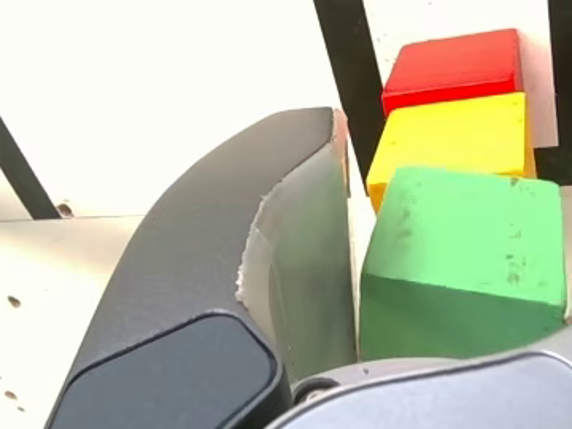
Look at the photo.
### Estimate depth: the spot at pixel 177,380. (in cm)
Around 7 cm.

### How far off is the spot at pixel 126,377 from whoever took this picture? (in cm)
The depth is 7 cm.

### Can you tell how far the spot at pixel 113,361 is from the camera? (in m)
0.07 m.

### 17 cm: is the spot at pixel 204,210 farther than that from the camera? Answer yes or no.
No

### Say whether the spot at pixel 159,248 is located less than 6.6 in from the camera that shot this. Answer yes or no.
Yes

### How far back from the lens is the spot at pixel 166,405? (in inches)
Roughly 3 in from the viewpoint.

